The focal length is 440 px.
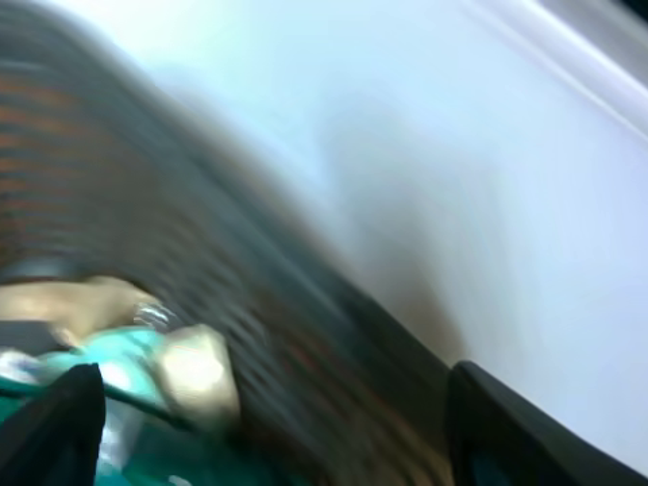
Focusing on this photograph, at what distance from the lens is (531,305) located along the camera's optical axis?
34.9cm

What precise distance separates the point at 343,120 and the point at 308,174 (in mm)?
52

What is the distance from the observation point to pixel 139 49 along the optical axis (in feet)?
1.221

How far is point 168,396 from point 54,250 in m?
0.169

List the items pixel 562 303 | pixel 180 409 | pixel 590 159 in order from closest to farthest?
pixel 180 409 → pixel 590 159 → pixel 562 303

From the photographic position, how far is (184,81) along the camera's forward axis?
0.373 meters

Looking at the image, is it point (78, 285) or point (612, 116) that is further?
point (78, 285)

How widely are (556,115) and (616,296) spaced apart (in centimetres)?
13.9

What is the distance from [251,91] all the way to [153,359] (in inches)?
8.92

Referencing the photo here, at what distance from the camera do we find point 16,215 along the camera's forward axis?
32.7cm

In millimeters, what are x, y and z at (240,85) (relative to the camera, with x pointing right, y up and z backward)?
(-70, 132, -363)

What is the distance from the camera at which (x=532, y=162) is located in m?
0.321

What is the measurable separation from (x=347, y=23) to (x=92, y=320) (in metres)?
0.293

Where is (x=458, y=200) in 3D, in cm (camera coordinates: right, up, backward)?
(10.0, 3.2, -34.2)

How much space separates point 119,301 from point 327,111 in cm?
22.2

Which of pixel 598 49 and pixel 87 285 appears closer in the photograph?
pixel 598 49

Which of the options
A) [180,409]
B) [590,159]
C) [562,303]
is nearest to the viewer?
[180,409]

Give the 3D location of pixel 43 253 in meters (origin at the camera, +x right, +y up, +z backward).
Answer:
(-0.240, -0.009, -0.353)

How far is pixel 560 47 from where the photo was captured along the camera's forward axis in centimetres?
30.0

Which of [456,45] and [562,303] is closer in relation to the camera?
[456,45]

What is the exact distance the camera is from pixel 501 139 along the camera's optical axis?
322 millimetres

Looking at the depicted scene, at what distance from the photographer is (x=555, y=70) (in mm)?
304

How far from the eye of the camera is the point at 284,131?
0.365m
